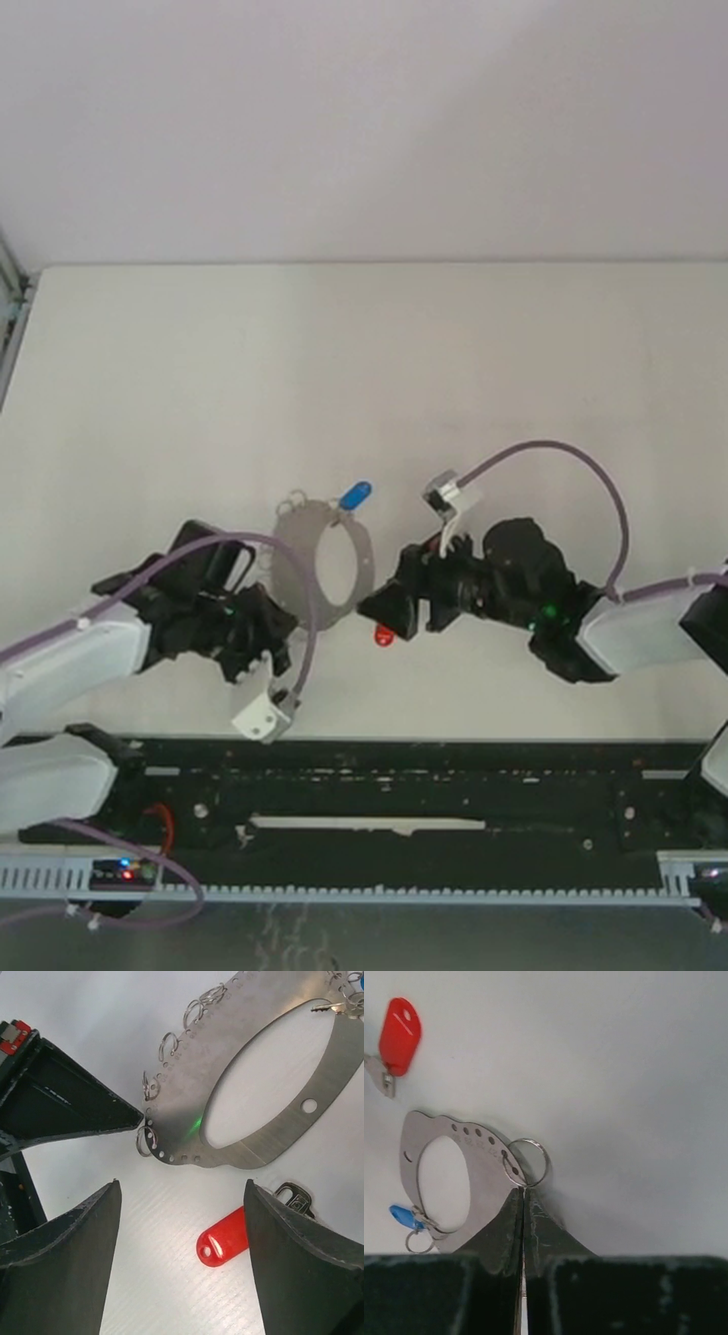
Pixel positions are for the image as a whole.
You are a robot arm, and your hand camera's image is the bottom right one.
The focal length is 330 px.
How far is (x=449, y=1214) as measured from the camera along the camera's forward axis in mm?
237

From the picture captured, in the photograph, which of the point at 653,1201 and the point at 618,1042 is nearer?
the point at 618,1042

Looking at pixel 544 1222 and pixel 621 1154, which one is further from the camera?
pixel 621 1154

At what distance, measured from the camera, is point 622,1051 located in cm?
10.5

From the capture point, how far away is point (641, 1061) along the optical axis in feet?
0.338

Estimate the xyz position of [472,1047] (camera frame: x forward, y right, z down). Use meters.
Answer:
(0.140, -0.032, -0.046)

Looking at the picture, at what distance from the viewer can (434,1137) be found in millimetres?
194

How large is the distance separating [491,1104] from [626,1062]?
0.228 feet

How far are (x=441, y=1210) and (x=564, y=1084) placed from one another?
0.161 m

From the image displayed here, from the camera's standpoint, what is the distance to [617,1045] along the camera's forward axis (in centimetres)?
10.5

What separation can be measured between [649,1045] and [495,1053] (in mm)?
63

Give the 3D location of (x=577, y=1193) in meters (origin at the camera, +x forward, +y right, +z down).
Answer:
(0.150, 0.014, 0.018)

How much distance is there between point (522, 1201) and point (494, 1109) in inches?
1.97

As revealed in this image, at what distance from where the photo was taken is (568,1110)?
12.8 cm

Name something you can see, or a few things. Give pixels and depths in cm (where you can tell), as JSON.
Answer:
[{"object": "blue key", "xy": [403, 1216], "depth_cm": 28.9}, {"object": "keyring", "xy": [547, 1169]}, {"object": "small split ring", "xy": [527, 1163]}]

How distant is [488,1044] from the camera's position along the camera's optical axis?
5.28 inches

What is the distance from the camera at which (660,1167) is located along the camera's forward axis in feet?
0.390
